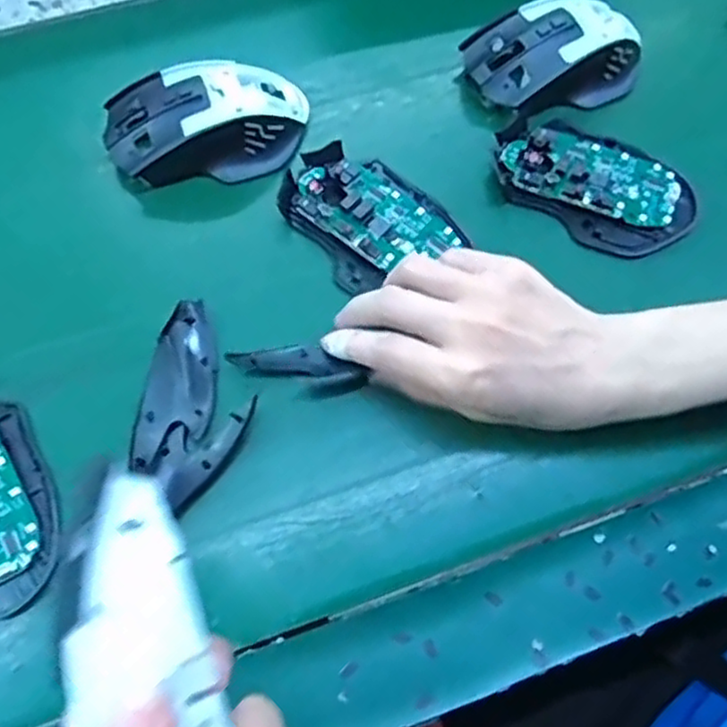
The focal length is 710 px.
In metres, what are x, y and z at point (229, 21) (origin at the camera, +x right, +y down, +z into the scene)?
(-0.093, -0.236, 0.492)

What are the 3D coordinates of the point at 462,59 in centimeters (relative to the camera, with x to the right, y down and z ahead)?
(6.0, -18.6, 44.0)

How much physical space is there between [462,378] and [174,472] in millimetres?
142

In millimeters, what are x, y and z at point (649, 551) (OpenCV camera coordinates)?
(133, 88, 336)

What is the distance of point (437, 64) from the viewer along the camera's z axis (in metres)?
0.444

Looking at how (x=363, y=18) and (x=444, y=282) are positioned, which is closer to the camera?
(x=444, y=282)

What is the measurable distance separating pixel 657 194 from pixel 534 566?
0.723 ft

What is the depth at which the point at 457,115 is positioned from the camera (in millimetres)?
437

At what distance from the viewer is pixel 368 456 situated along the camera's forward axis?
35.0cm

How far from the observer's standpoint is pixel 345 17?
1.607 feet

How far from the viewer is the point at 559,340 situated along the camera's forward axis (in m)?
0.314

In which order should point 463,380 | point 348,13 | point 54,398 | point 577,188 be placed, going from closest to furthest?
1. point 463,380
2. point 54,398
3. point 577,188
4. point 348,13

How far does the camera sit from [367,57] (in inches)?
17.77

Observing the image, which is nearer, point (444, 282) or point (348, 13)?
point (444, 282)

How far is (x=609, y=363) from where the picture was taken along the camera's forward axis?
0.311 meters

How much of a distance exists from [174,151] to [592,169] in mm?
234

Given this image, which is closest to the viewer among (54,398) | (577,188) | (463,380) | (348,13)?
(463,380)

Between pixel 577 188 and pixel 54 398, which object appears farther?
pixel 577 188

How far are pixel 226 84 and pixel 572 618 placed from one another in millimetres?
329

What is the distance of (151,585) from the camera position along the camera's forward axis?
0.178m

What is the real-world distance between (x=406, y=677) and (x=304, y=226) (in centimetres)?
23.2

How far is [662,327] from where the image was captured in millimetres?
322

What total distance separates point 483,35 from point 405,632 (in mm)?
344
